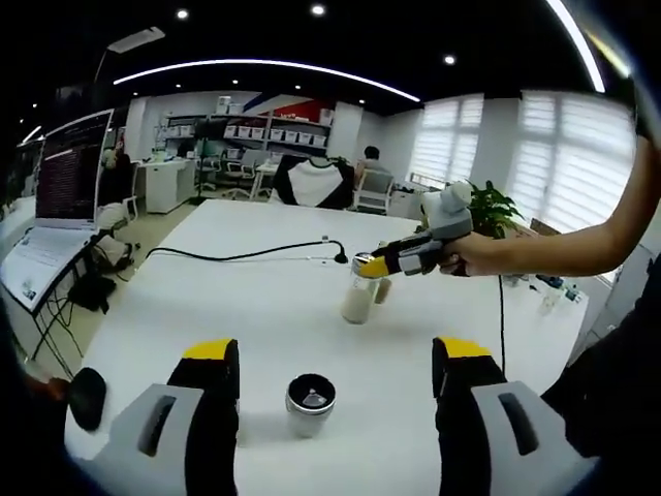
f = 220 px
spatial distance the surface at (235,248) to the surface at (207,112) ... 527.0 centimetres.
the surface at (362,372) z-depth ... 28.2 centimetres.
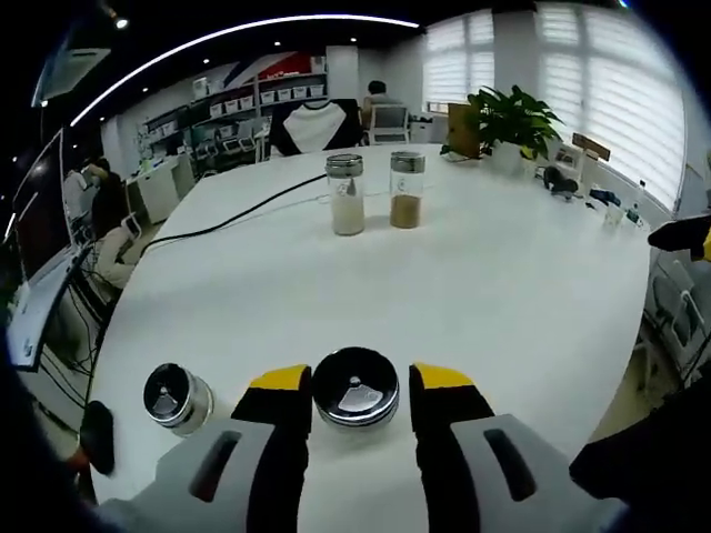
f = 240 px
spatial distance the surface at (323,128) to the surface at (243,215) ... 77.5 centimetres.
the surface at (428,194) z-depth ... 51.5 centimetres.
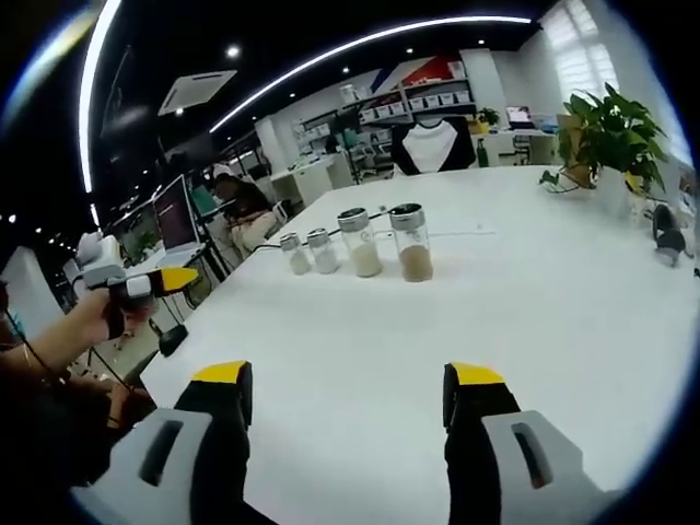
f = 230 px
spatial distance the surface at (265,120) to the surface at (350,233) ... 597.5 centimetres.
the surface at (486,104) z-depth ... 307.6 centimetres.
